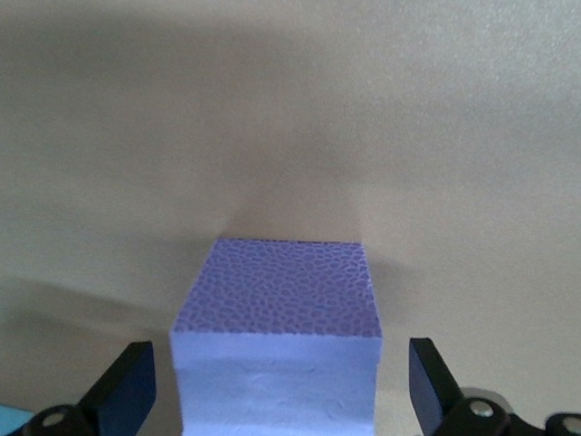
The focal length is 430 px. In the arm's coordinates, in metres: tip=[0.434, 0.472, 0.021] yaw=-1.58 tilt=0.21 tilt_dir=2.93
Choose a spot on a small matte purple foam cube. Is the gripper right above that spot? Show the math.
Small matte purple foam cube: pixel (276, 350)
Going straight down, the gripper lands at: (282, 347)
Error right in the image ≈ 0.002 m
Error up in the image ≈ 0.028 m
Image right, in the arm's axes = (cos(yaw), sin(yaw)) = (cos(-1.58), sin(-1.58)) = (-0.009, -1.000)
Image up, in the arm's axes = (-sin(yaw), cos(yaw)) = (1.000, -0.009)
Move = error right · image right + error up · image up = 0.002 · (-0.009, -1.000) + 0.028 · (1.000, -0.009) = (0.028, -0.002) m
New position = tip + move = (0.434, 0.472) + (0.028, -0.002) = (0.462, 0.470) m
Length of the move = √(0.028² + (-0.002)²) = 0.028 m
Lined up (within 0.02 m)? 0.028 ≥ 0.02, so no
